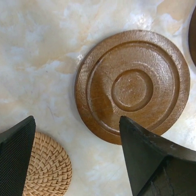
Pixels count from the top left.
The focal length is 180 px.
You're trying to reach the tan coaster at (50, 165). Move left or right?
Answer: Left, as far as I can tell.
